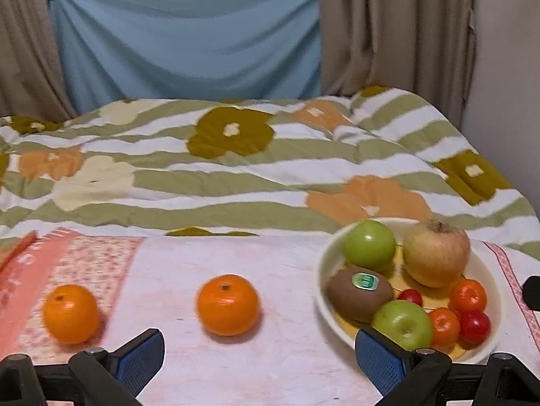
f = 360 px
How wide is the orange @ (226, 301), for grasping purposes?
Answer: 5.6 centimetres
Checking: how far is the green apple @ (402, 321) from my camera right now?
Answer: 26.2 centimetres
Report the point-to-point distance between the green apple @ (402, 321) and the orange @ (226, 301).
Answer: 14.7 centimetres
